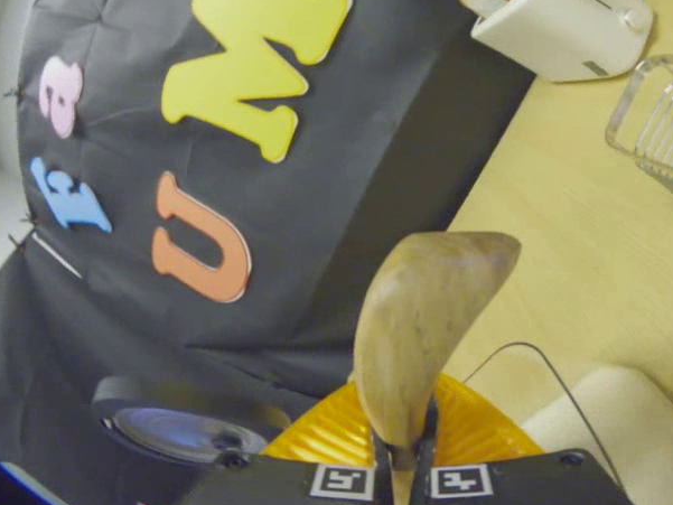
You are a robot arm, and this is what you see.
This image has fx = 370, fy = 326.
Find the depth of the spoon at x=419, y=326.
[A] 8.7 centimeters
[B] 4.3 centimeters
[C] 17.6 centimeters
A
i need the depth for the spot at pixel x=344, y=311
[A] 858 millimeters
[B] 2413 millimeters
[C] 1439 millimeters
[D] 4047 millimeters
A
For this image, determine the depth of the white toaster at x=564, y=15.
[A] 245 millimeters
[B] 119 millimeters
A
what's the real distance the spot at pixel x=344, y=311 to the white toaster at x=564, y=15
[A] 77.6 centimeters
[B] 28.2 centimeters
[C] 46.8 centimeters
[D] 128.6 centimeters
A
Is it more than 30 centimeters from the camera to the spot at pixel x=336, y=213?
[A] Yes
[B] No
A
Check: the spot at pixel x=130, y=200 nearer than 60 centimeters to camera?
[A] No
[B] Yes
A
